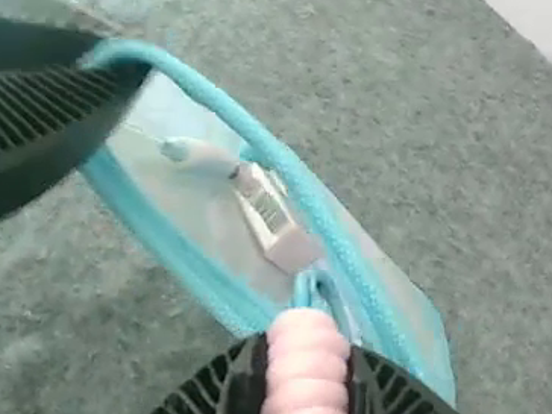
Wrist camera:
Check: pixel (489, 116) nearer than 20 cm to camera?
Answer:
Nope.
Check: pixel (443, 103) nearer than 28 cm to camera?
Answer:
Nope.
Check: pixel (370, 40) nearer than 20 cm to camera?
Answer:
Nope.
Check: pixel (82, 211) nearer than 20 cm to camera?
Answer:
Nope.
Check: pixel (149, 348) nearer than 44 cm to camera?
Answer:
Yep.
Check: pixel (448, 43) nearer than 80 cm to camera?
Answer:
Yep.
